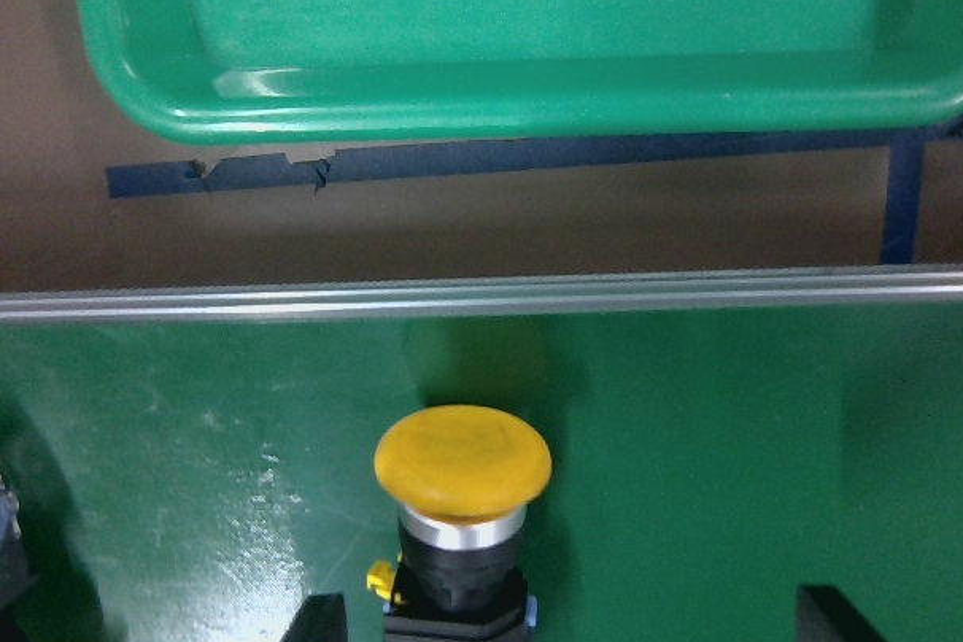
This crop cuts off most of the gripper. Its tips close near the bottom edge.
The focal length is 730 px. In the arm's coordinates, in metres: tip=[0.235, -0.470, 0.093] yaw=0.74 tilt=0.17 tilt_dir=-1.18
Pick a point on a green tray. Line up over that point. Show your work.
Green tray: pixel (216, 50)
Where the gripper would land: (565, 540)
Error right in the picture: about -0.104 m
Error up in the picture: about 0.128 m
Picture right, in the arm's axes = (cos(yaw), sin(yaw)) = (cos(0.74), sin(0.74)) = (0.738, 0.674)
Picture up, in the arm's axes = (-sin(yaw), cos(yaw)) = (-0.674, 0.738)
Move = error right * picture right + error up * picture up = -0.104 * (0.738, 0.674) + 0.128 * (-0.674, 0.738) = (-0.163, 0.024) m
New position = tip + move = (0.235, -0.470) + (-0.163, 0.024) = (0.072, -0.446) m
Distance to move = sqrt((-0.163)^2 + 0.024^2) = 0.165 m
Already lined up (within 0.02 m)? 0.165 >= 0.02, so no
